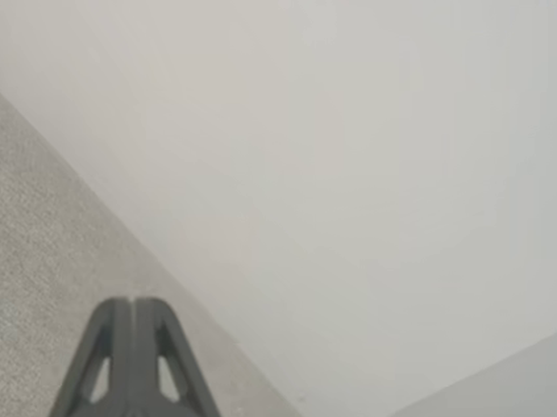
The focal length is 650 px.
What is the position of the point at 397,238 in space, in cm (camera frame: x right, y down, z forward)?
(12.5, 3.4, 73.6)

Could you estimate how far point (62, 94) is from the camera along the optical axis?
1.998 ft

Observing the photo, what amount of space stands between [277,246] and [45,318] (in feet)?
1.39

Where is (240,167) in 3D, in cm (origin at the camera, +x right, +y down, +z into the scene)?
(-4.0, -4.2, 67.2)

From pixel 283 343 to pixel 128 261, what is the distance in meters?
0.37

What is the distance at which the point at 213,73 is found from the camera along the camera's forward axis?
627mm

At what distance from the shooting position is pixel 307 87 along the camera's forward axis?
0.65 m

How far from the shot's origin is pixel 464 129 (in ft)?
2.28

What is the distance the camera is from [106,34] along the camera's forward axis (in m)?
0.59

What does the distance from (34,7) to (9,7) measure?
23mm

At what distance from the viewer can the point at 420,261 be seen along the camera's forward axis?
0.75m

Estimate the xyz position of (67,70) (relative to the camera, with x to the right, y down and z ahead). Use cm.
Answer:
(-20.0, -13.3, 60.1)

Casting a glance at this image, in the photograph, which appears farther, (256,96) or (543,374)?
(543,374)

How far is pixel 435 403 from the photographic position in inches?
33.27

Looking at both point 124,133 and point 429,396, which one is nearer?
point 124,133

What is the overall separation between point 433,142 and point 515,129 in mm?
80

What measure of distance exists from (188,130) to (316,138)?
12.8 centimetres

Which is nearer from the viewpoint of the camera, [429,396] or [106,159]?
[106,159]

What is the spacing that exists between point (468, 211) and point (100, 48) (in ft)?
1.37

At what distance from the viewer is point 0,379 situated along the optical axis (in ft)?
0.84

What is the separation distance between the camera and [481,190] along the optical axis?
72.7 cm
